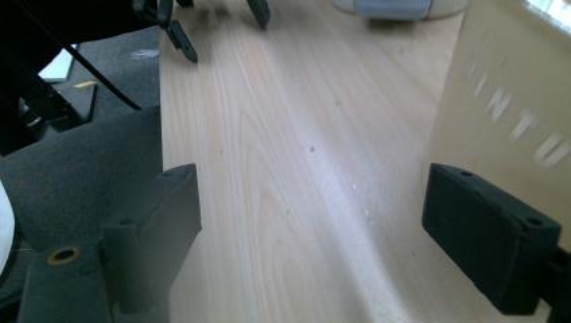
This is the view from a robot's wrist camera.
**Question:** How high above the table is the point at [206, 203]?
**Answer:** 0mm

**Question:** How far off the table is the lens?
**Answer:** 180mm

